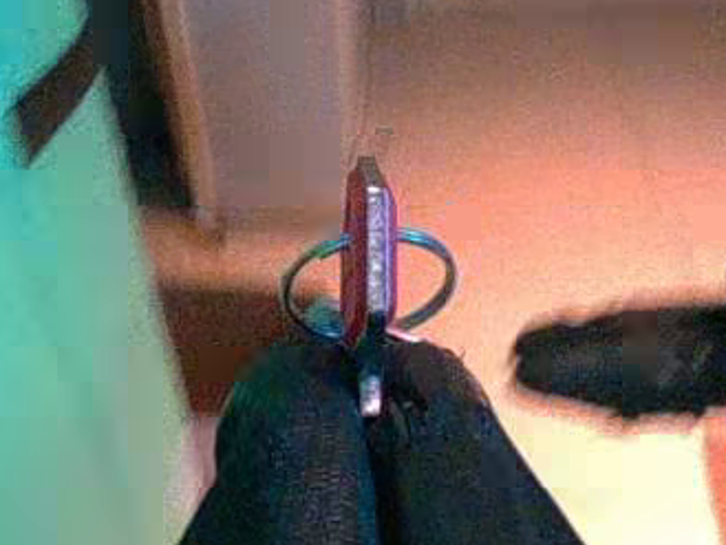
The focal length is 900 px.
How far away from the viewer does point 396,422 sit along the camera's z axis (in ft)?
0.26

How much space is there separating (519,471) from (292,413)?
0.02 m

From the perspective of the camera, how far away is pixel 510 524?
0.214 ft

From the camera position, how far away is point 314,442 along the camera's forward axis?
70mm

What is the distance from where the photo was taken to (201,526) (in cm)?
6.8

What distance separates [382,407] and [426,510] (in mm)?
13

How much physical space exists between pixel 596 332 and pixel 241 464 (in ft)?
0.68

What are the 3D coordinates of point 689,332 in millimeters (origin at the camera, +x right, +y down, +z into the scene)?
(86, 16, 248)

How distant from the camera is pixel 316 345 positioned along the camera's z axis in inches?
3.41

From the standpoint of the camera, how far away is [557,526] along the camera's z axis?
0.07 metres

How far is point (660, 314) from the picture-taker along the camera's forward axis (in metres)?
0.26

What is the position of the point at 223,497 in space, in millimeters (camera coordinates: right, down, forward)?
(-11, 18, 69)

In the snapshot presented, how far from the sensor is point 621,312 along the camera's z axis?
0.26 meters

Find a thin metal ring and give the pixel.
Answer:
[451, 272]
